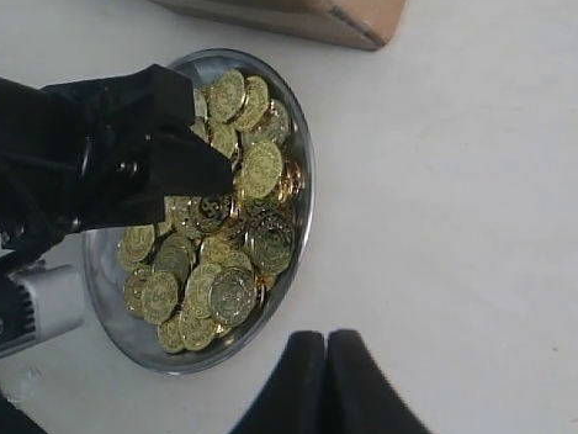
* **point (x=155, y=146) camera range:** 256 mm
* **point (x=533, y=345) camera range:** 259 mm
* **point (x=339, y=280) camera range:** 327 mm
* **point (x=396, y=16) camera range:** 324 mm
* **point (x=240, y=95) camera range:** 380 mm
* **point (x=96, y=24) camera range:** 526 mm
